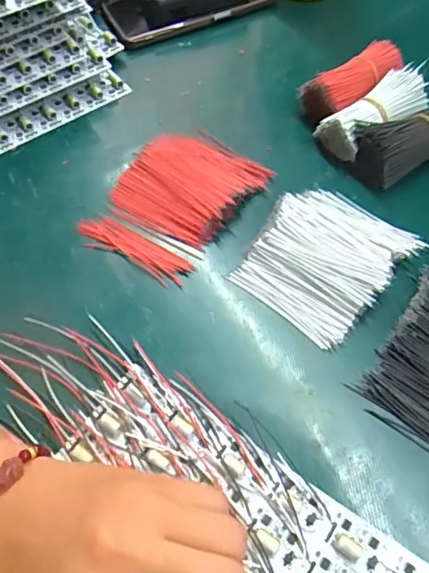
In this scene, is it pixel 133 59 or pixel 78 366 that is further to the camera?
pixel 133 59

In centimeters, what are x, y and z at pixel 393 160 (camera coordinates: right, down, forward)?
(13.0, -9.1, 37.7)

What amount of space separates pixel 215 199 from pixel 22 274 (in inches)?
5.71

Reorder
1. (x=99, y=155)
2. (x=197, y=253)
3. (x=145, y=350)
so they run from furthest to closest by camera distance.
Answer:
(x=99, y=155) → (x=197, y=253) → (x=145, y=350)

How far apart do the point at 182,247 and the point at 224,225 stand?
36mm

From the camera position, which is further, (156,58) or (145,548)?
(156,58)

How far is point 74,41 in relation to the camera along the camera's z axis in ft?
1.470

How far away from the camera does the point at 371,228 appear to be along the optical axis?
36.5cm

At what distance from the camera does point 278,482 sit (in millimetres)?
279

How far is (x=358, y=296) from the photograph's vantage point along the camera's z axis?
0.328 m

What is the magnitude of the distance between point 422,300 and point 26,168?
314 mm

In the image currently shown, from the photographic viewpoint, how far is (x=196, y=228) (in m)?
0.367

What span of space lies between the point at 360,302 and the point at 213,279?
98 millimetres

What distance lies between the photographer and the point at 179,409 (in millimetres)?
302

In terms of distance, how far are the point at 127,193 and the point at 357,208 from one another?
17.2 cm

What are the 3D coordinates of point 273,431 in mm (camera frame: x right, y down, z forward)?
(34, 83, 293)

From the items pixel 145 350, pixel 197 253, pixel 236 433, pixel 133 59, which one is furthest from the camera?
pixel 133 59

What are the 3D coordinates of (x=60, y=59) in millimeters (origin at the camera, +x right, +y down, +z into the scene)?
(-131, -193, 439)

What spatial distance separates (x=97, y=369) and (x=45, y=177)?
0.179 meters

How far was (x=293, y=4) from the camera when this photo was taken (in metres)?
0.533

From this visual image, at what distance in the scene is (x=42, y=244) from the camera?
1.213 feet

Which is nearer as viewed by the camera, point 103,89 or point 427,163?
point 427,163

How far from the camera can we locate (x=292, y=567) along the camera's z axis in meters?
0.256
